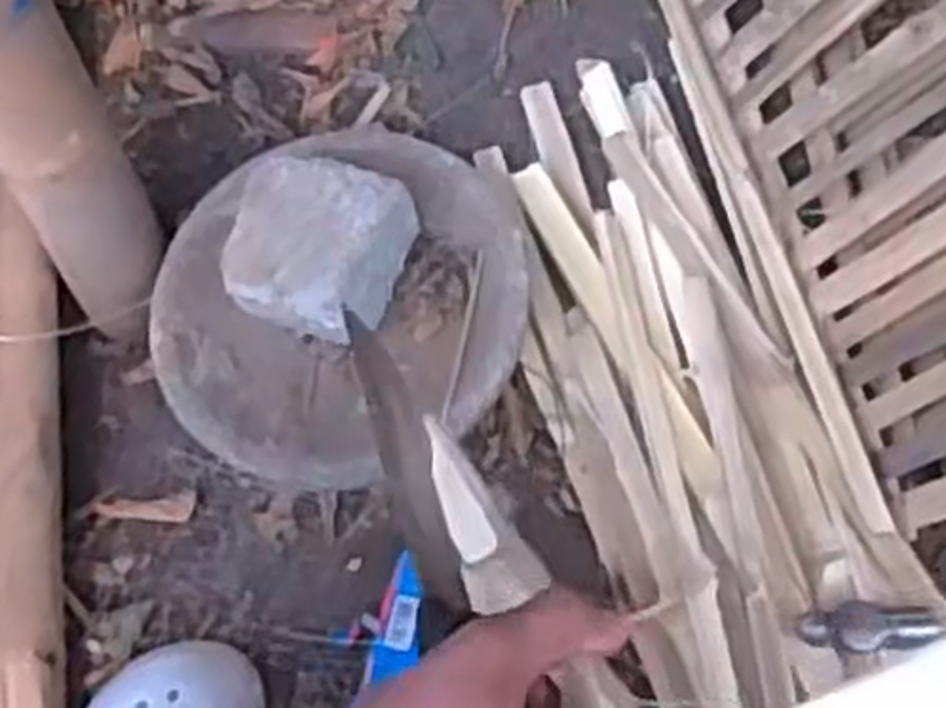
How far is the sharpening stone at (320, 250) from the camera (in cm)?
88.6
